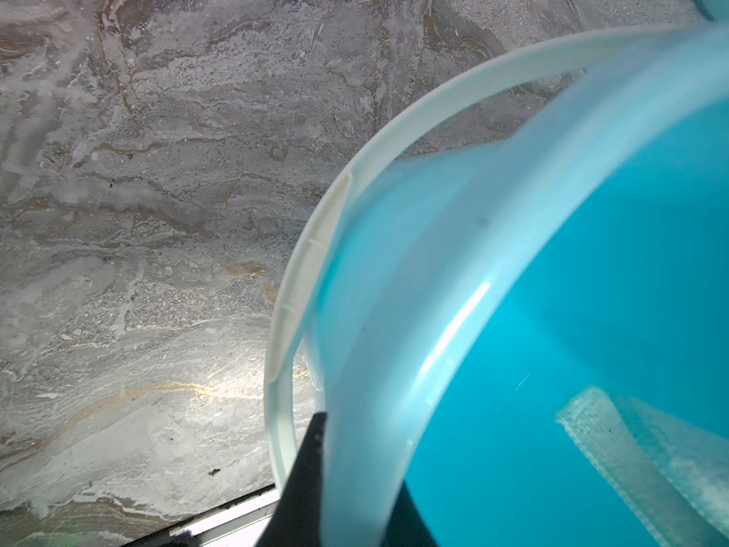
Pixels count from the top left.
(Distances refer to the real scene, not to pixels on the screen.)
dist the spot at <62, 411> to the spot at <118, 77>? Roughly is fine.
205mm
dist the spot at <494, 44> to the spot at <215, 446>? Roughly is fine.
397mm
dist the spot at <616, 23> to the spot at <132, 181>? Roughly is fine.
488mm
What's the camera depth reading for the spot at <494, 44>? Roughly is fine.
285mm
